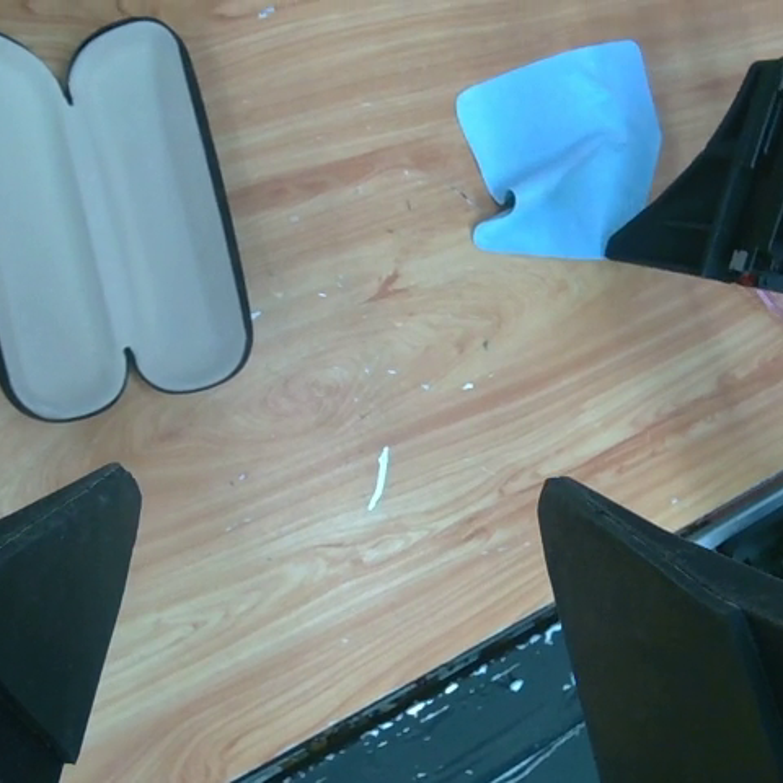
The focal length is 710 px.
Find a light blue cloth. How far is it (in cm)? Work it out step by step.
Pixel: (558, 121)
Edge pixels: (550, 57), (576, 259)
Apparent size = √((576 − 550)² + (259 − 57)²) = 204 px
Actual size ≈ 11.8 cm
Distance = focal length × actual size / apparent size = 710 × 11.8 / 204 = 41.1 cm
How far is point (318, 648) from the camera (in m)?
0.36
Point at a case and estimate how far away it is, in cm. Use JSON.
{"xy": [79, 163], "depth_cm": 31.5}
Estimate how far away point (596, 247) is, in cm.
41.8
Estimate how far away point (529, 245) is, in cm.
40.3
